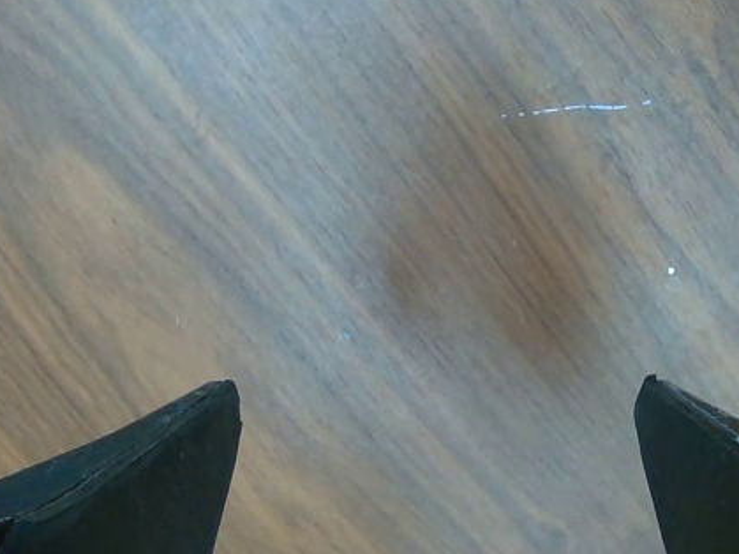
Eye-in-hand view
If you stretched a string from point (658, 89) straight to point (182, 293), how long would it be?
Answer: 0.17 m
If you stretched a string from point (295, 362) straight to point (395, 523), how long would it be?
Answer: 0.07 m
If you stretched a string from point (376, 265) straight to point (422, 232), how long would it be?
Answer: 0.02 m
